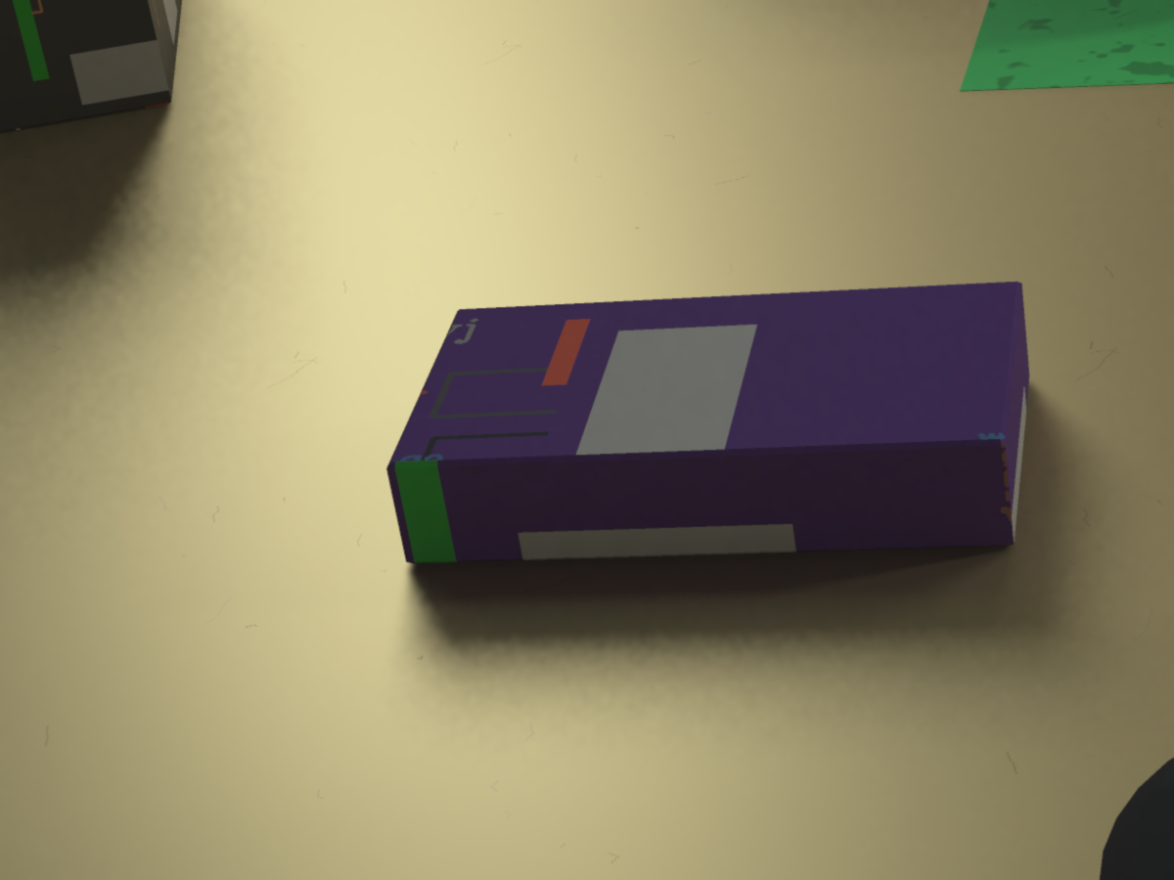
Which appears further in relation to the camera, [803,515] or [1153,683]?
[803,515]

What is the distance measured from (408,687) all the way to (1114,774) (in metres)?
0.115

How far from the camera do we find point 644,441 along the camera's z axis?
1.583 feet

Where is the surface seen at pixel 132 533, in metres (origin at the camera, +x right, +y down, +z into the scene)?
(-0.082, 0.017, 0.522)

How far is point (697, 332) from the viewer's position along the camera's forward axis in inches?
20.21

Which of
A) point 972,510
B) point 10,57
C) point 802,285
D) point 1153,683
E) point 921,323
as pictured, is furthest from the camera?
point 10,57

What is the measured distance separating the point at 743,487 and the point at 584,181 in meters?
0.163

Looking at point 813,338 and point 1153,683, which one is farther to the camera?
point 813,338

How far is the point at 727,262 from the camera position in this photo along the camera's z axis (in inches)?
22.91

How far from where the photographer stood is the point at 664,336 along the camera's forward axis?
1.686ft

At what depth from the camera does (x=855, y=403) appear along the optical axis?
19.02 inches

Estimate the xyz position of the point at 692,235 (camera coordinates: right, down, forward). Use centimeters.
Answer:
(2.2, -4.2, 59.5)

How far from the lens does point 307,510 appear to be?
0.520 m

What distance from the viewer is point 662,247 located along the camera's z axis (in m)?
0.592

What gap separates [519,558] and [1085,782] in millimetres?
116

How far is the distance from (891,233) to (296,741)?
0.187 meters

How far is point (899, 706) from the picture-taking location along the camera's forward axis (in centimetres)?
44.2
